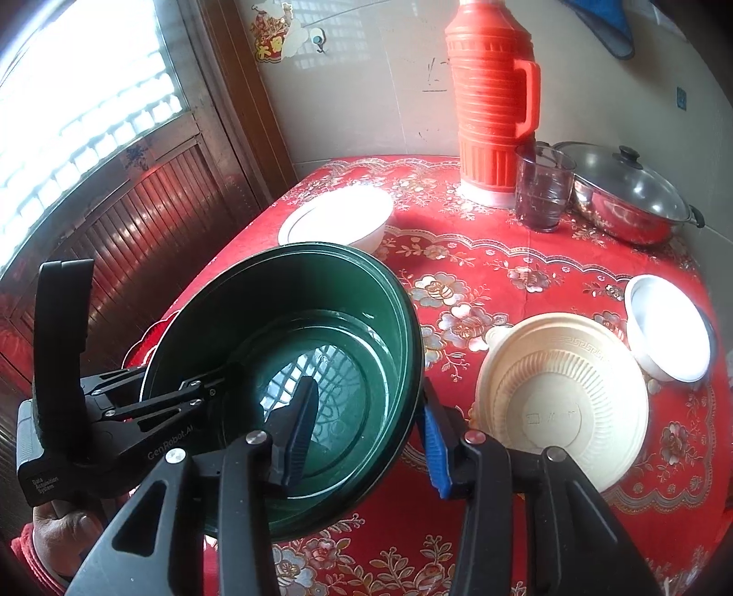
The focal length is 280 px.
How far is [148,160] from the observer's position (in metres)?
0.427

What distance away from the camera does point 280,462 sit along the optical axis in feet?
0.231

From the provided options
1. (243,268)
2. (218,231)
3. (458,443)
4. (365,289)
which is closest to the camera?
(458,443)

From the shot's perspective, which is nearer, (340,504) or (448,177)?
(340,504)

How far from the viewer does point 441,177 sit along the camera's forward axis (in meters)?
0.476

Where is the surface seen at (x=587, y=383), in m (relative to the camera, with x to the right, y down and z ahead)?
(0.195, 0.065, 0.183)

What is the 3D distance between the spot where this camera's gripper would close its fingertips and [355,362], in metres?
0.049

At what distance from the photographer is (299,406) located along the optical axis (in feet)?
0.322

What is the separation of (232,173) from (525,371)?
78.9 cm

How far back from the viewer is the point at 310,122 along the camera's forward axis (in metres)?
0.628

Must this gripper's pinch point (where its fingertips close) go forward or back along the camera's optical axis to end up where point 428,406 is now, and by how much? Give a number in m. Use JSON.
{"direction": "back", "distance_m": 0.029}

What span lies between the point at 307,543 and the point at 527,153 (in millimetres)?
498

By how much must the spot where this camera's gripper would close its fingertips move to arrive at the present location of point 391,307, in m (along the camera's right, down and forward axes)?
(0.013, -0.038, 0.012)

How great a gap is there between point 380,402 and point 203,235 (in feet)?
2.248

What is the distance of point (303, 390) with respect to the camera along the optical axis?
110 mm

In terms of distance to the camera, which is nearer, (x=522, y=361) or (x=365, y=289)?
(x=365, y=289)

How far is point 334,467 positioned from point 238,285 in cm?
14.0

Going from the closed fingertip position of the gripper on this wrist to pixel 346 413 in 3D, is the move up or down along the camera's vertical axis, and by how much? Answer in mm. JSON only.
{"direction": "down", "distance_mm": 26}

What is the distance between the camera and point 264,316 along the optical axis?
20.6 centimetres

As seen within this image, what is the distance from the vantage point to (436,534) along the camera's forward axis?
0.489ft

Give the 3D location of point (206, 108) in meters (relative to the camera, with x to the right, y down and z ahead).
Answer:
(-0.401, -0.514, 0.501)

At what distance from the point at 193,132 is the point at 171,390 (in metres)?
0.665

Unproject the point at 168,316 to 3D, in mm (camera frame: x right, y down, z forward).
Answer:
(-319, 10, 384)

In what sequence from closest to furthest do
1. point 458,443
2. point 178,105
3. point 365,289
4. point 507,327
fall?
point 458,443, point 365,289, point 507,327, point 178,105

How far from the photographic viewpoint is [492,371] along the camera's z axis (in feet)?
0.588

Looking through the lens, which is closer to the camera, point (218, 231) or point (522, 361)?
point (522, 361)

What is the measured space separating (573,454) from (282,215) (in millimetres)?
558
